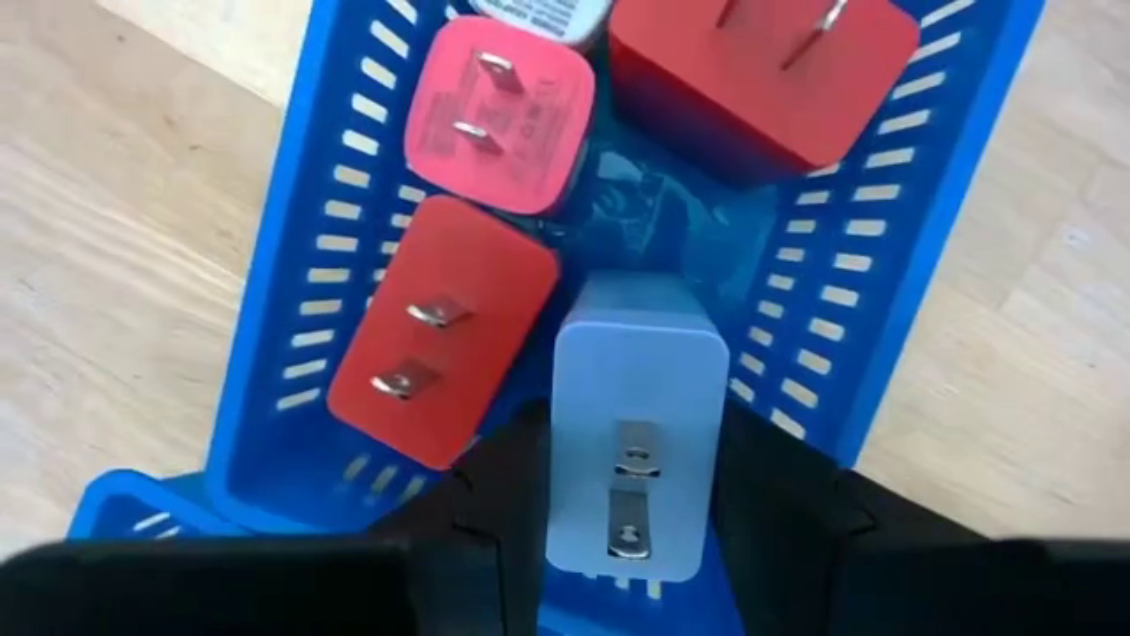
For the red adapter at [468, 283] to get to the blue basket at [135, 506], it must be dragged across the image to the left.
Moving the light blue block at [641, 355] over to the blue basket at [135, 506] requires a horizontal shift in the frame to the left.
For the blue basket at [135, 506] versus the red adapter in the camera frame, the vertical direction is down.
